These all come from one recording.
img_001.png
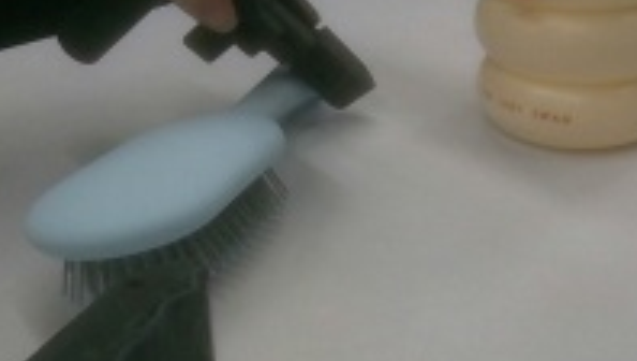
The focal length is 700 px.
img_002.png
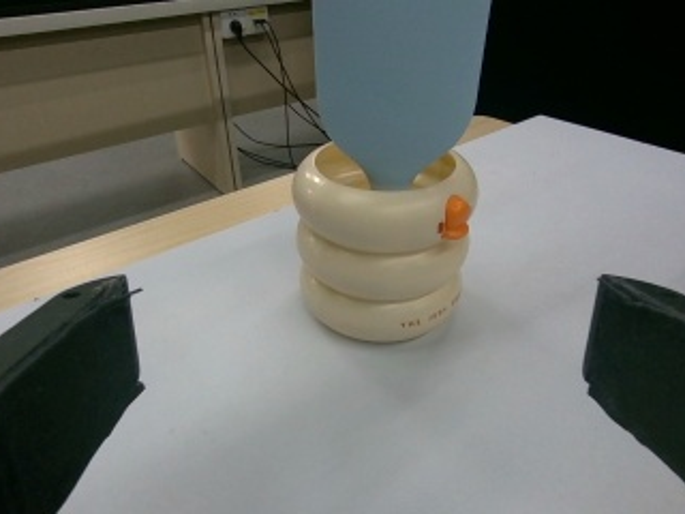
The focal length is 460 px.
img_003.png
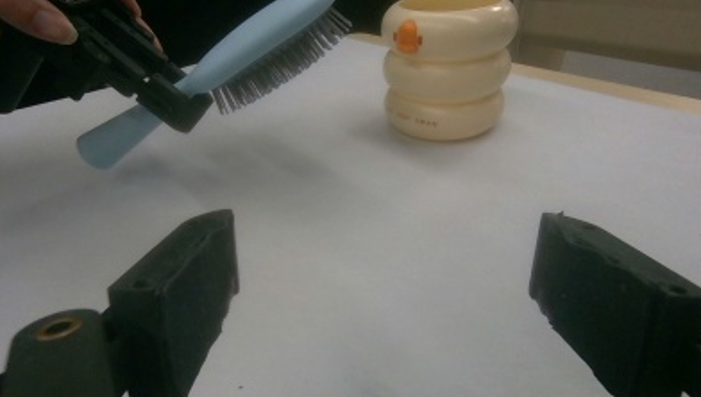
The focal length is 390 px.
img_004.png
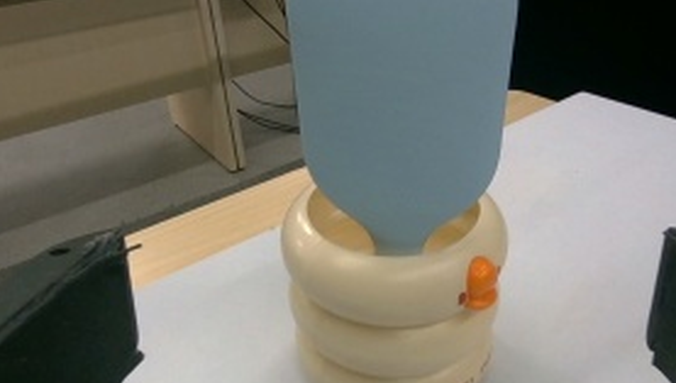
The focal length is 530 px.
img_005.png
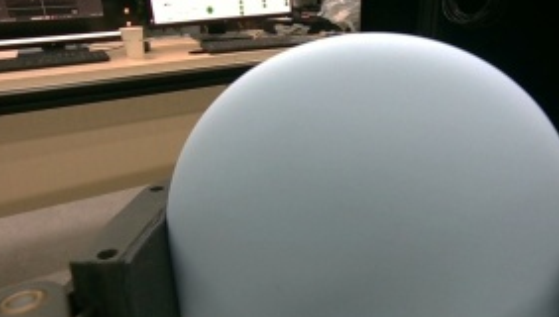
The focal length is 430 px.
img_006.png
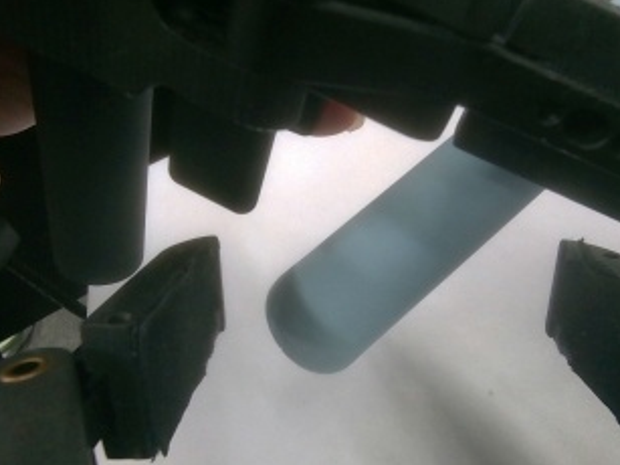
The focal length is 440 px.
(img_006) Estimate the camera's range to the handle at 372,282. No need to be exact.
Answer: Roughly 8 cm
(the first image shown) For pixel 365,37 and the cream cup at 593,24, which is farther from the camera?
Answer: Pixel 365,37
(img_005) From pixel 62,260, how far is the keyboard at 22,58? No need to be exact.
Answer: Roughly 81 cm
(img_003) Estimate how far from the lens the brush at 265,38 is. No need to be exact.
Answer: Roughly 23 cm
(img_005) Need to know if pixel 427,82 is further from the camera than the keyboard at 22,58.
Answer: Nope
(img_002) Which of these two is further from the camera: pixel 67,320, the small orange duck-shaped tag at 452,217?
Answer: The small orange duck-shaped tag at 452,217
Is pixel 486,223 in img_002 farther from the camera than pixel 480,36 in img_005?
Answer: Nope
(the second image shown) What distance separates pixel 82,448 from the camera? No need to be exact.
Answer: Roughly 7 cm
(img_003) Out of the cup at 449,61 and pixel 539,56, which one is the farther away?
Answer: Pixel 539,56
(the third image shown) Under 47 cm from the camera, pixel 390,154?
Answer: Yep
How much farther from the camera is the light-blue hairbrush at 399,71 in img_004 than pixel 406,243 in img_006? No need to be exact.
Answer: 9 cm
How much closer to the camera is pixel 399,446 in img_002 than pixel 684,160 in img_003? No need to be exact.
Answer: 6 cm
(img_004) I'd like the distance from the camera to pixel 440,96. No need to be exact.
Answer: Roughly 17 cm
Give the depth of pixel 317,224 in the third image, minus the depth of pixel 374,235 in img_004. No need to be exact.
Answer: 4 cm
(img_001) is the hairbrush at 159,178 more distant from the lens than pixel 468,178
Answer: Nope
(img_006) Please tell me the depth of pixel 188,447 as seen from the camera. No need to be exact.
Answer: Roughly 16 cm
